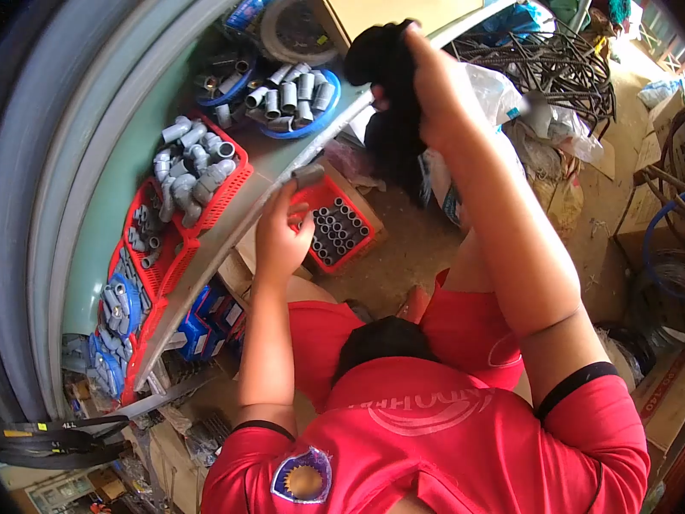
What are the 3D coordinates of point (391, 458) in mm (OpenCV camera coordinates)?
(42, 171, 173)

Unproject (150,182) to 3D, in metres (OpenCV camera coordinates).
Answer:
(-0.501, -0.198, 0.533)

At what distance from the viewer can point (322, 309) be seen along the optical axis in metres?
0.532

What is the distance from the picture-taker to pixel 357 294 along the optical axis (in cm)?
111.5

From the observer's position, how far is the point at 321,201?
2.784ft

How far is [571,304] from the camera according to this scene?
20.9cm

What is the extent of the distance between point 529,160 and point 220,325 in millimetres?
1418

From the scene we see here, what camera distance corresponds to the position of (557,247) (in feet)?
0.684

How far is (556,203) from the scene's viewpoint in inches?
31.28

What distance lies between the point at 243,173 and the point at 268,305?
26.3 centimetres

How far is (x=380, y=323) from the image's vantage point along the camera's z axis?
0.478 meters

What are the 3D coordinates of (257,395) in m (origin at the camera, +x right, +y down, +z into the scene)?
(-0.131, 0.213, 0.351)

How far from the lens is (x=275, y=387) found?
0.363 metres

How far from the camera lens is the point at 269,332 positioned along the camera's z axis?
0.377m
